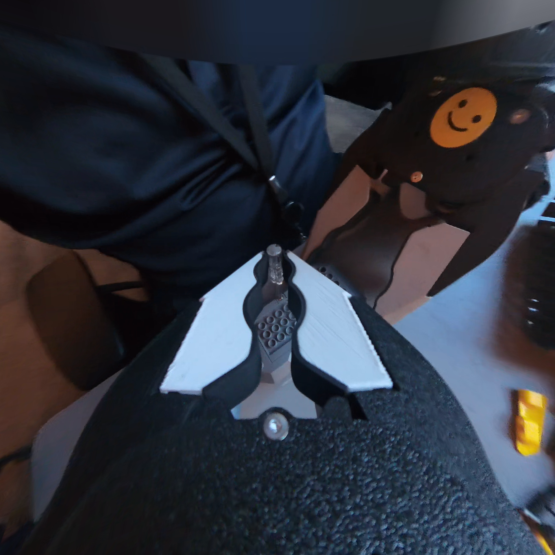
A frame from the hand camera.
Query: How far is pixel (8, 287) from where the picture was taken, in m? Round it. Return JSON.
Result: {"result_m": 1.11}
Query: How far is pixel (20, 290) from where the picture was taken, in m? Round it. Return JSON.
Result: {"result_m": 1.10}
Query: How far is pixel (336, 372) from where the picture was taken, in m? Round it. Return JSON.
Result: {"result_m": 0.07}
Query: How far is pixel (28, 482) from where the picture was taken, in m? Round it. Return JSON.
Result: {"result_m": 0.21}
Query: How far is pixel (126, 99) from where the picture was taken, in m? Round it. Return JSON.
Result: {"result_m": 0.16}
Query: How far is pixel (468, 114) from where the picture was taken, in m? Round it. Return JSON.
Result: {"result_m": 0.11}
